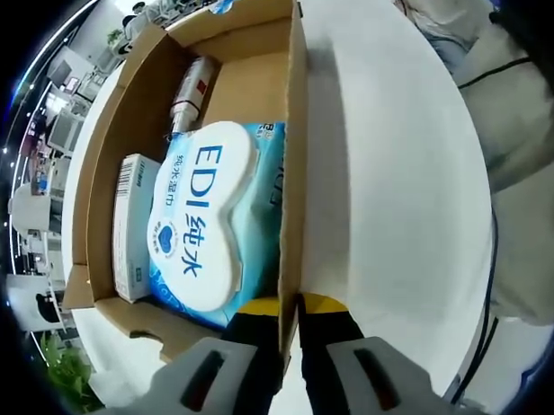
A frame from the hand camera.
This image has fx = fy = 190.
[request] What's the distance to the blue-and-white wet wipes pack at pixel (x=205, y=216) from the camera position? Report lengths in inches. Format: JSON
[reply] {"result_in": 3.7}
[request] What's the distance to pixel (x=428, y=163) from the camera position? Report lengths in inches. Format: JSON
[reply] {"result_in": 4.7}
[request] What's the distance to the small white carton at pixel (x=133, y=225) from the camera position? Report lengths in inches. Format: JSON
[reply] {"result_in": 4.5}
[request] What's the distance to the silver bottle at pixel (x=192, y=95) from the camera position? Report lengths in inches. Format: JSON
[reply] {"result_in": 6.4}
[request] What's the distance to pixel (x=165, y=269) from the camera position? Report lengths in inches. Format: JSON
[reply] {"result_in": 3.9}
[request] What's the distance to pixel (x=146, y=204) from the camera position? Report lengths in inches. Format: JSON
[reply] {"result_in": 5.0}
